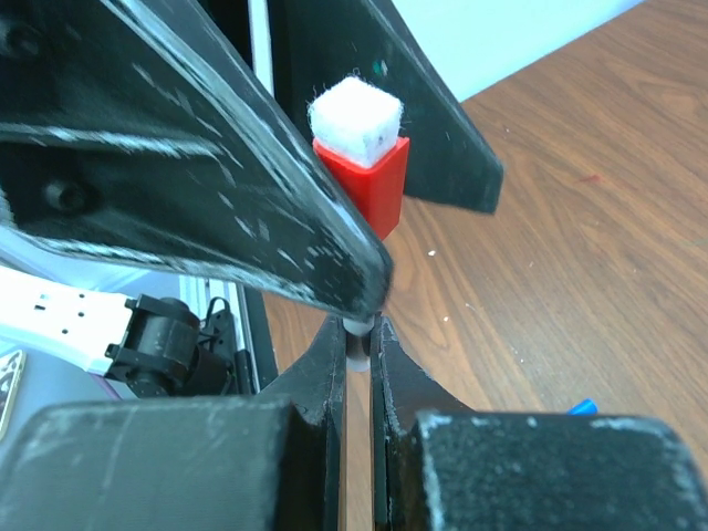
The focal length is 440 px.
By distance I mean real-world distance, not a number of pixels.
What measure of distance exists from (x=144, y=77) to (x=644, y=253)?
45.4 cm

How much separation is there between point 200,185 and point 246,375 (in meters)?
0.46

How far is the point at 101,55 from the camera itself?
73 millimetres

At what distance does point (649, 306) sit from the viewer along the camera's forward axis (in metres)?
0.38

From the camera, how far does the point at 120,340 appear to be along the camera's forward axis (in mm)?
381

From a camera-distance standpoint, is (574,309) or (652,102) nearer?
(574,309)

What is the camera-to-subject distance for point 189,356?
422mm

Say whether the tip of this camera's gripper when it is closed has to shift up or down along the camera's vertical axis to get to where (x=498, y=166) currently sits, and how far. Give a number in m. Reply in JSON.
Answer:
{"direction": "up", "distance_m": 0.044}

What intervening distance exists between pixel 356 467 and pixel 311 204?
0.39 m

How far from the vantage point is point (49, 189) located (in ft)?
0.29

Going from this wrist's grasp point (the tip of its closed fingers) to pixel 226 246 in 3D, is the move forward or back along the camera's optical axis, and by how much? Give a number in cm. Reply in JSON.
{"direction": "back", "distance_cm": 6.9}

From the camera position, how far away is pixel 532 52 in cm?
63.3

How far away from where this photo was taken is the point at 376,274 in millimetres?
69

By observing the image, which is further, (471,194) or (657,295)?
(657,295)

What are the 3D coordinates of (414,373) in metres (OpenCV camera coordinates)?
(0.011, 0.021, 0.092)

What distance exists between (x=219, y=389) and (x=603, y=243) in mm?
430

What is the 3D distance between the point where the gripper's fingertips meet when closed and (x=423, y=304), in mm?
328

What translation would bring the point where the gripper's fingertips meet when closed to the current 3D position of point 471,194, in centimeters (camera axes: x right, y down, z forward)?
(3.0, -3.8, -3.7)

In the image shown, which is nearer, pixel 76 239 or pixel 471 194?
pixel 76 239

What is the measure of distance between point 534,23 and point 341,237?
2.268 ft

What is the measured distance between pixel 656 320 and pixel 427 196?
0.35m

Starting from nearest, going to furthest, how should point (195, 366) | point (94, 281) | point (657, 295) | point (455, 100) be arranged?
1. point (455, 100)
2. point (657, 295)
3. point (195, 366)
4. point (94, 281)

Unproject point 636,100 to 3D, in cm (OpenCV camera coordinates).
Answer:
(32.7, -20.5, 51.3)

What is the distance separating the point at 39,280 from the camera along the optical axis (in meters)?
0.37

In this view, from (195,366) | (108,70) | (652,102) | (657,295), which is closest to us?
(108,70)

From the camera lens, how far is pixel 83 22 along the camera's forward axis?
0.07m

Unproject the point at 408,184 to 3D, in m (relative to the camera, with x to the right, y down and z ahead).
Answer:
(0.013, -0.025, 0.122)
